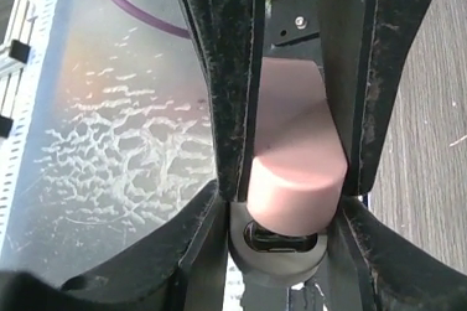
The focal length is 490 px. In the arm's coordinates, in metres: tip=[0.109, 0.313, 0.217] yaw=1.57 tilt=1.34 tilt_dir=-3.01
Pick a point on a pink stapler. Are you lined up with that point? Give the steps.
Pink stapler: pixel (292, 146)
Going straight down, the gripper lands at: (438, 277)
Offset right in the image ≈ 0.024 m, after correcting for the viewing angle (in raw pixels, the point is left of the landing spot)
Offset up in the image ≈ -0.004 m
Image right, in the arm's axes = (cos(yaw), sin(yaw)) = (cos(1.57), sin(1.57)) = (0.001, 1.000)
Image up, in the arm's axes = (-sin(yaw), cos(yaw)) = (-1.000, 0.001)
Move = offset right × image right + offset up × image up = 0.024 × (0.001, 1.000) + (-0.004) × (-1.000, 0.001) = (0.004, 0.024) m
Target = tip + move = (0.109, 0.313) + (0.004, 0.024) = (0.113, 0.337) m
Distance to move = √(0.004² + 0.024²) = 0.024 m
Lined up (within 0.02 m)? 0.024 ≥ 0.02, so no
